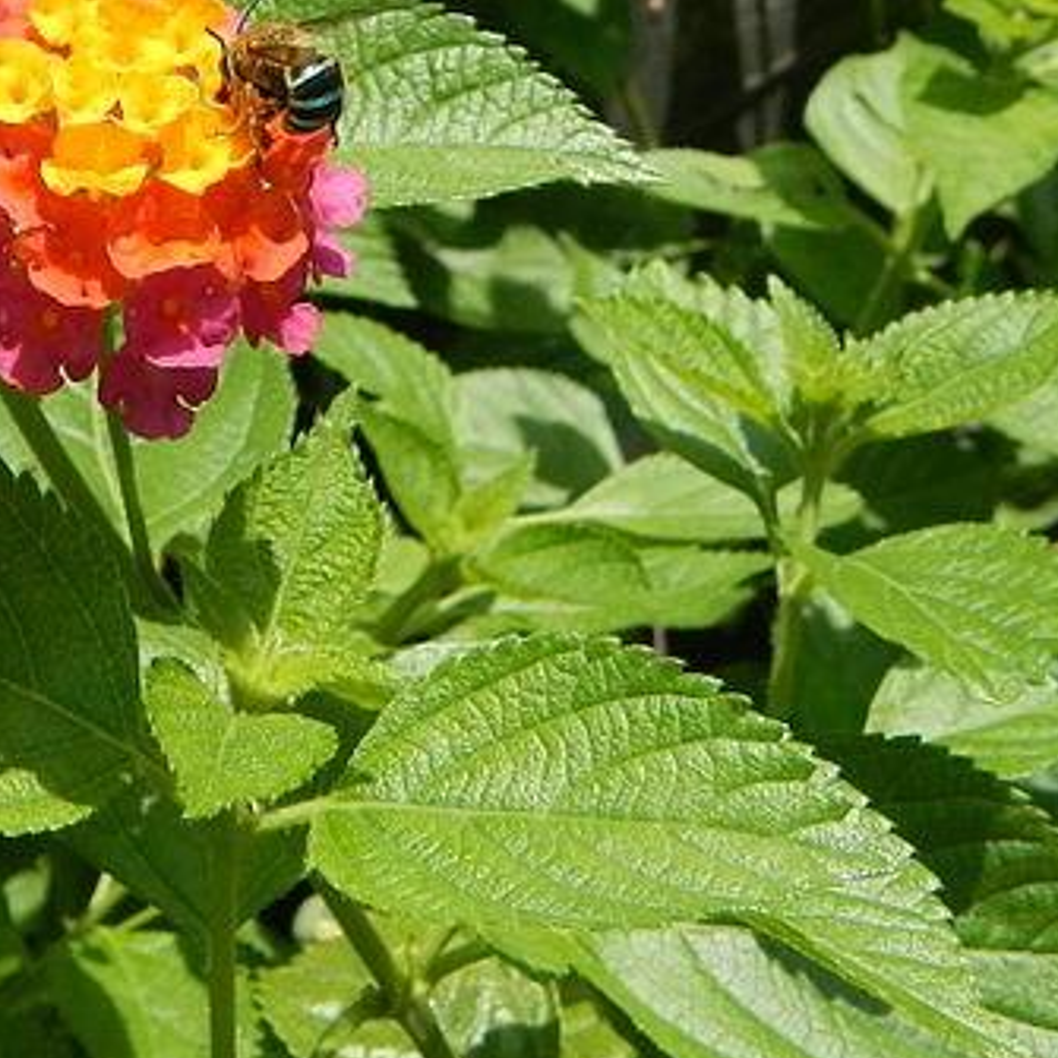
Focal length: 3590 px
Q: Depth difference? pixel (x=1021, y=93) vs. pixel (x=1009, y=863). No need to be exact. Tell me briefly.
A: by 11 centimetres
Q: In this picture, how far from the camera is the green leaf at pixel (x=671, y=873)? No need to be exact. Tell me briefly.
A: Maybe 27 centimetres.
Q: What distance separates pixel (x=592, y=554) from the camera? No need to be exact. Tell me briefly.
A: Around 35 centimetres.
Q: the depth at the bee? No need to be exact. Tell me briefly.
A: About 29 centimetres from the camera.
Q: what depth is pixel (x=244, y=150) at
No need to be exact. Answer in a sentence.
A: Pixel (x=244, y=150) sits about 29 centimetres away.
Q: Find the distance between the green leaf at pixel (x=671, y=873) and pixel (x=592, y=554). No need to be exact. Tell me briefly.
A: Close to 9 centimetres.
